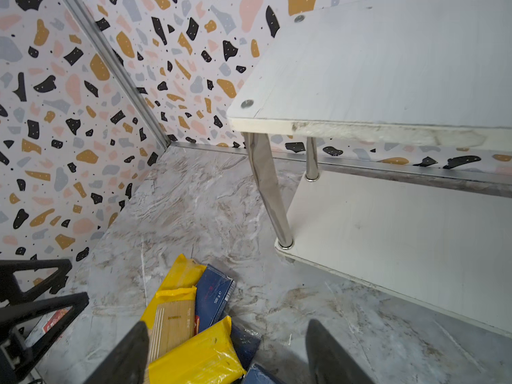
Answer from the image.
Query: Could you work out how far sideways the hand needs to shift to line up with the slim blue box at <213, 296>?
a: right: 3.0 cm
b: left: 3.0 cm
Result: b
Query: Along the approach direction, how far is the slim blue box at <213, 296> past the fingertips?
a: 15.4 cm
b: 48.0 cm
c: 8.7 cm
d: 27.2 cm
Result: d
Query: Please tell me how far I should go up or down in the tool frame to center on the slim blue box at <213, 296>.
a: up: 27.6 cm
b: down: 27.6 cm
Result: b
